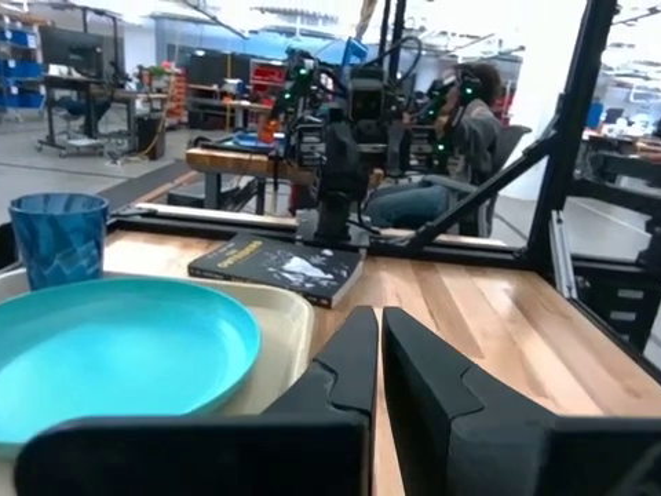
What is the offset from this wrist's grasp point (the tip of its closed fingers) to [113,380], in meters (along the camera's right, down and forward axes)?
(-0.195, 0.091, 0.267)

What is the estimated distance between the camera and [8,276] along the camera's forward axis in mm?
507

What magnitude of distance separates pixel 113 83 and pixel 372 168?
5.437 m

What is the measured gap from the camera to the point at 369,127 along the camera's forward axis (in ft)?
2.004

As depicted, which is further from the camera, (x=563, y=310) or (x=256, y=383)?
(x=563, y=310)

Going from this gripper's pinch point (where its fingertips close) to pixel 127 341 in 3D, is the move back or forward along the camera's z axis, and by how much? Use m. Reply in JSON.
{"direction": "forward", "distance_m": 0.320}

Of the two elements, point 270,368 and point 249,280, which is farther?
point 249,280

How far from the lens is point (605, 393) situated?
43.3 centimetres

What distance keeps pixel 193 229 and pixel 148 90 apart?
509.8cm

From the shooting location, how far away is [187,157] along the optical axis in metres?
1.769

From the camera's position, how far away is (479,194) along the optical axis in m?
0.736

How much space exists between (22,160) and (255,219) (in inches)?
203.83

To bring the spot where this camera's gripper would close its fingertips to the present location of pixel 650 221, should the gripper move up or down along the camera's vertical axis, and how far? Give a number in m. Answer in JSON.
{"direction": "up", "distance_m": 0.069}

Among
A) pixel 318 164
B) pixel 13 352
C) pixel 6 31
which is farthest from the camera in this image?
pixel 6 31

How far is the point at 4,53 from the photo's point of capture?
4976 millimetres

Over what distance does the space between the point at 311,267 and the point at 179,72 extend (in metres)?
5.172

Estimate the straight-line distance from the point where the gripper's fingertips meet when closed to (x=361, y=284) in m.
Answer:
0.538

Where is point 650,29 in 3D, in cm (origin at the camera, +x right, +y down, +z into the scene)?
(319.2, -217.7, 428.5)

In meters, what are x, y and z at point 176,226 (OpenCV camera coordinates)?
(-0.262, -0.036, 0.775)

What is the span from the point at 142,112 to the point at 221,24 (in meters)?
1.366

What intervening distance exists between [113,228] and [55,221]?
0.345m

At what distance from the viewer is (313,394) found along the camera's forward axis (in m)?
0.064

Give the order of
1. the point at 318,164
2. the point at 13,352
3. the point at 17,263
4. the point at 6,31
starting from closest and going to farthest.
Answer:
the point at 13,352
the point at 17,263
the point at 318,164
the point at 6,31

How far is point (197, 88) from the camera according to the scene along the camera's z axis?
203.27 inches

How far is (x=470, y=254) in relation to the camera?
0.767 metres

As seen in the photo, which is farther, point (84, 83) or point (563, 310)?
point (84, 83)

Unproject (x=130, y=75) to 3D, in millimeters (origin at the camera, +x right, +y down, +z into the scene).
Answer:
(-2275, -1967, 5156)
